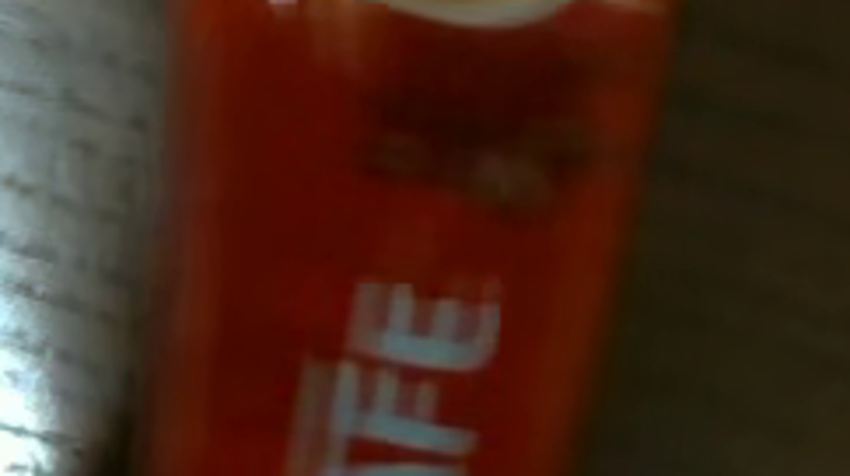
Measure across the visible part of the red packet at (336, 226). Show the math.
Physical size ≈ 2.9 cm
Opposite edges: (173, 203), (612, 267)
Size in the image = √((612 − 173)² + (267 − 203)²) = 444 px
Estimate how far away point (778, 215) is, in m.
0.082
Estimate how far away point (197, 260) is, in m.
0.071
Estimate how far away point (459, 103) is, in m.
0.066
